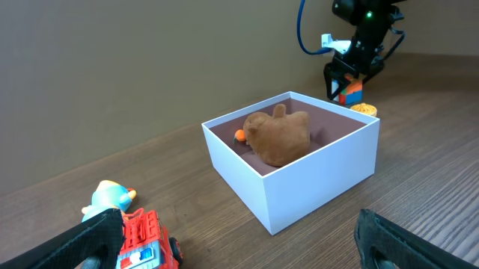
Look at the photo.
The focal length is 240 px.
With respect to the gripper's fingertips, which is closer: the wheel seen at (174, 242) or the plush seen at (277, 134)? Answer in JSON.
Answer:
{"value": "wheel"}
Seen in this image, does the box seen at (283, 191) lie left or right of the gripper? Answer in JSON.
Answer:
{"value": "right"}
Would the gripper's fingertips be past the box seen at (283, 191) after a 7 centimetres push forward? Answer in JSON.
Answer:
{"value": false}
